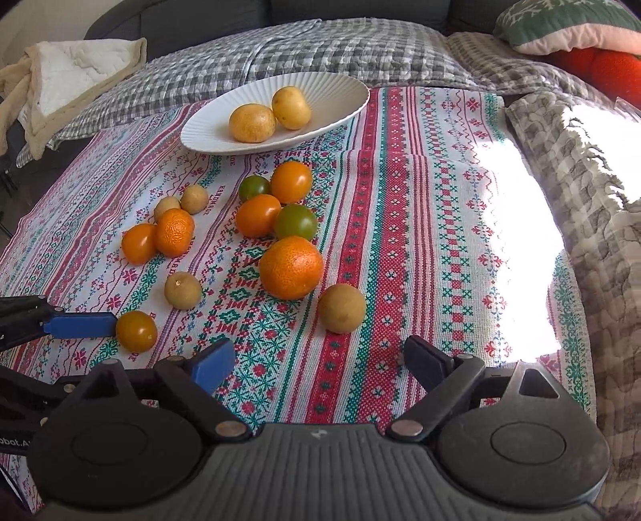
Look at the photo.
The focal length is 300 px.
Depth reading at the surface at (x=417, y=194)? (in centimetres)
Estimated at 22.3 cm.

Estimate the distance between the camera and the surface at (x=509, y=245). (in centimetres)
It's 17.6 cm away.

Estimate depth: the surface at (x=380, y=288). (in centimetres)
17.7 cm, roughly.

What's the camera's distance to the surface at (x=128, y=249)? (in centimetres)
It's about 21.2 cm away.

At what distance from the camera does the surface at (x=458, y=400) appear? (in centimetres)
About 6.5 cm from the camera.

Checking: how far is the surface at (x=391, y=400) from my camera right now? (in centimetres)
Approximately 13.5 cm.

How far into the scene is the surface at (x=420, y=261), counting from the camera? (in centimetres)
The depth is 17.9 cm.

